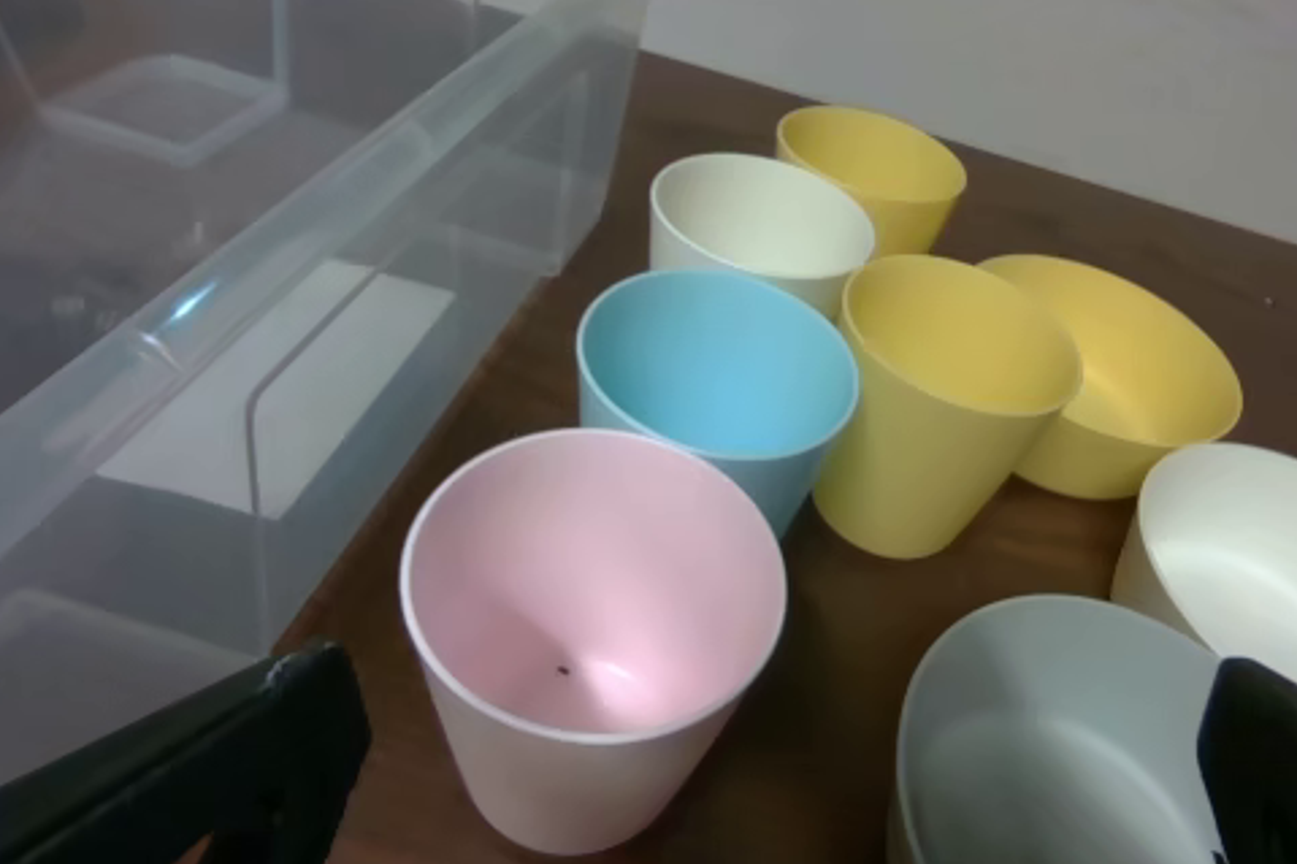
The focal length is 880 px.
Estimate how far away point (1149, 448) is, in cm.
31.4
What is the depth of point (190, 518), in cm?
16.7
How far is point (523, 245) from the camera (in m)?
0.315
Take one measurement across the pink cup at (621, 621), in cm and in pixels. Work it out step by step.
Actual span: about 7.2 cm
Edges: (432, 690), (782, 564)
Span in the image = sqrt((782 - 432)^2 + (690 - 564)^2) = 372 px
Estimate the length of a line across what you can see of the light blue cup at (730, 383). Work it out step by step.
Actual span: about 7.4 cm
Edges: (592, 307), (831, 439)
Span in the image = sqrt((831 - 592)^2 + (439 - 307)^2) = 273 px
